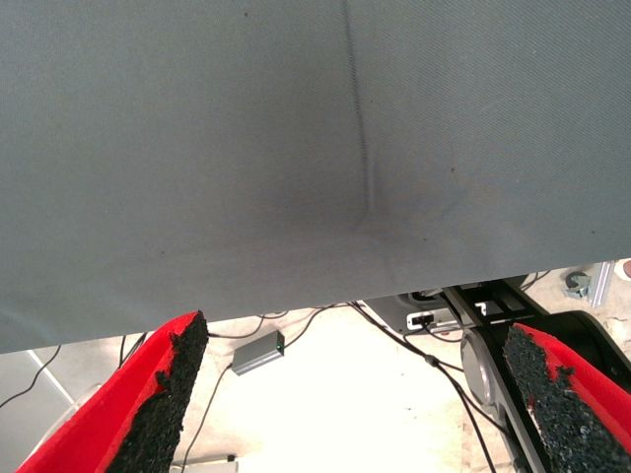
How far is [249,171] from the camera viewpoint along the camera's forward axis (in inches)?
8.12

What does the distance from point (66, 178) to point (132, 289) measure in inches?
3.02

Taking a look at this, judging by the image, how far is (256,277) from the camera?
0.243m

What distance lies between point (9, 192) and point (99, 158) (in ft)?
0.185

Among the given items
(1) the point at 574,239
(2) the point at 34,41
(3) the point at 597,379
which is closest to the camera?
(3) the point at 597,379

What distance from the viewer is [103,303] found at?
246mm

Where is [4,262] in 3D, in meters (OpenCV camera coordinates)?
(-0.190, 0.013, 0.227)

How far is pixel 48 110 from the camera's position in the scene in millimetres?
184

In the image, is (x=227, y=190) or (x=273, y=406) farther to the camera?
(x=273, y=406)

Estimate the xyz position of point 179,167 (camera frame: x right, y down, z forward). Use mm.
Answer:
(-75, -39, 202)

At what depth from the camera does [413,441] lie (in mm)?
1851

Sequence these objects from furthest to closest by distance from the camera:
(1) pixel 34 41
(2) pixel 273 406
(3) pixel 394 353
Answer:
(2) pixel 273 406, (3) pixel 394 353, (1) pixel 34 41

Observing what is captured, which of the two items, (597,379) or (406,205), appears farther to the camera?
(406,205)

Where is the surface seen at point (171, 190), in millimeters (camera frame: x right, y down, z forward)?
(-83, -27, 209)

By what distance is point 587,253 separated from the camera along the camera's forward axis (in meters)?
0.246

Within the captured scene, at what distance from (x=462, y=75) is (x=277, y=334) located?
52.86 inches

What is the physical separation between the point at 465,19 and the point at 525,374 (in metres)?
0.158

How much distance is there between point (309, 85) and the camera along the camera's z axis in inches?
7.25

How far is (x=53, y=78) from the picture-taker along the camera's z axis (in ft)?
0.580

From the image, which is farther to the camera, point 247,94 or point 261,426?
point 261,426

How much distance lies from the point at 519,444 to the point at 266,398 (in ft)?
4.393

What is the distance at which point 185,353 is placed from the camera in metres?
0.084

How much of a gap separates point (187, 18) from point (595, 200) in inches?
9.54
